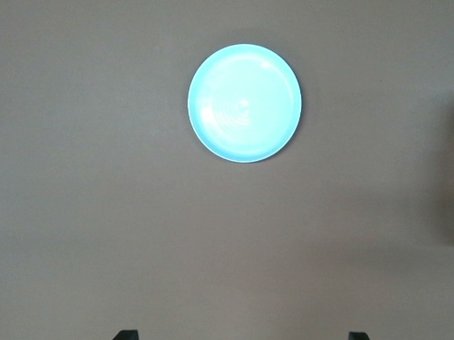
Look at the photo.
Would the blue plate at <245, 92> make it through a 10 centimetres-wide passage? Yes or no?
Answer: no
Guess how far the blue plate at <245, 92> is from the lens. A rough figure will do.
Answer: 58 centimetres
